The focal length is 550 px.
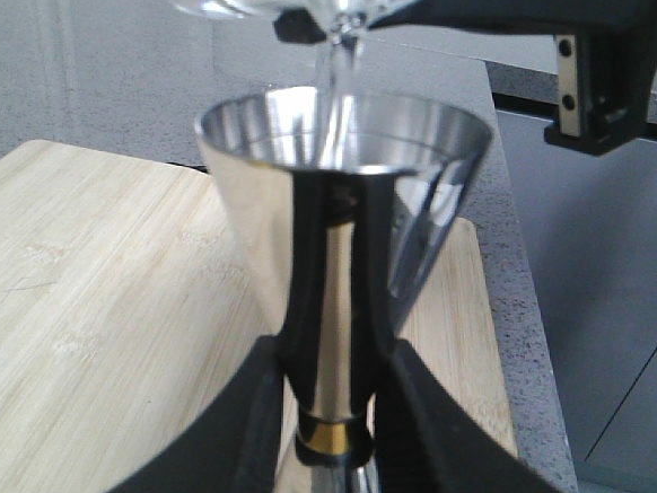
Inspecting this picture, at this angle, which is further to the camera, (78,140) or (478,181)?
(478,181)

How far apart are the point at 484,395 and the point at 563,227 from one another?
662 mm

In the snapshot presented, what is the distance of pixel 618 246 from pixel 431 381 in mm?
828

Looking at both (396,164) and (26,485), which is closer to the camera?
(396,164)

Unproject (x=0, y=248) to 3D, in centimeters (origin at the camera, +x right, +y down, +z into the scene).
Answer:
(-15.0, 0.1, 25.9)

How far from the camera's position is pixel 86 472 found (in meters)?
0.18

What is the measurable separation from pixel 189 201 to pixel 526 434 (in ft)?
0.67

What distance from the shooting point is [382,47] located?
2.284 feet

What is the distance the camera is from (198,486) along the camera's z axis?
67 millimetres

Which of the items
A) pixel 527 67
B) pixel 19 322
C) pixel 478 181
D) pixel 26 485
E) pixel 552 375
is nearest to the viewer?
pixel 26 485

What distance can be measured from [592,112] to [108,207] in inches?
9.47

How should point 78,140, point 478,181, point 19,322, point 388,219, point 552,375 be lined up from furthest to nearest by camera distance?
point 478,181, point 78,140, point 552,375, point 19,322, point 388,219

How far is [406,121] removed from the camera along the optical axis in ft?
0.34

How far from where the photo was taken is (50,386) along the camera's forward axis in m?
0.20

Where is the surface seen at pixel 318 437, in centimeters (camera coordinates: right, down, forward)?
(-0.2, 3.7, 10.9)

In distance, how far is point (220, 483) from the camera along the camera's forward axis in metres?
0.07

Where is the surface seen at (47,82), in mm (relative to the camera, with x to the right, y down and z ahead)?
(-233, -136, 462)

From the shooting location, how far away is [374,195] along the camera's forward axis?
74 millimetres

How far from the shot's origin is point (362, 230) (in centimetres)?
7.9

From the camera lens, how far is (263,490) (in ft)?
0.33

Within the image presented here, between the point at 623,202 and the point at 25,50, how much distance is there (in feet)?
2.47

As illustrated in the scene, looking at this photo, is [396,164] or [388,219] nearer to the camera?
[388,219]

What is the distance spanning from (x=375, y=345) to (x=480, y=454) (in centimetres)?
2.7
